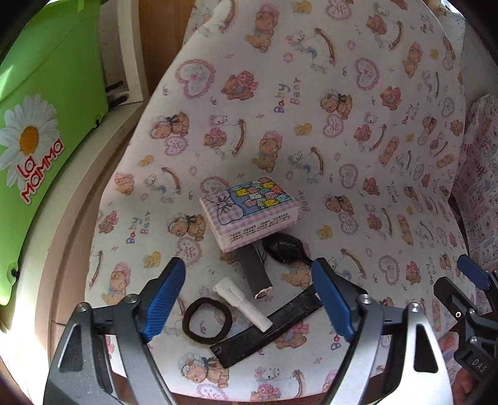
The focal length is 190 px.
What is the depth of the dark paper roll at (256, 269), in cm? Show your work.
Real size ≈ 1.7 cm
Edges: (244, 274), (264, 267)
Size in pixels = √((264 - 244)² + (274 - 267)²) = 21 px
Depth = focal length × real size / size in pixels = 190 × 1.7 / 21 = 15.4 cm
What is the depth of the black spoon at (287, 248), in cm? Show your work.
Real size ≈ 2.8 cm
Edges: (286, 264), (289, 234)
Size in pixels = √((289 - 286)² + (264 - 234)²) = 30 px
Depth = focal length × real size / size in pixels = 190 × 2.8 / 30 = 17.7 cm
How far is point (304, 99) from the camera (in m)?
0.160
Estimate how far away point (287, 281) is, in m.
0.154
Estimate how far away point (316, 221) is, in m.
0.192
